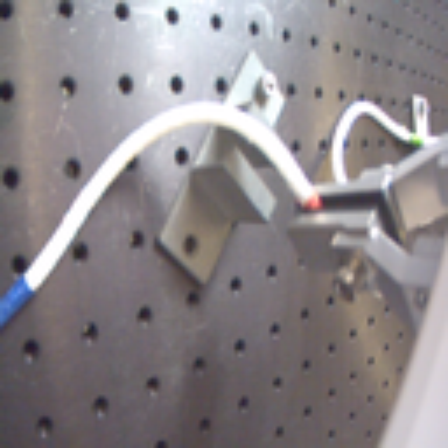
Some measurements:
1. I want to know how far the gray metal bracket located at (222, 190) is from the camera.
152 mm.
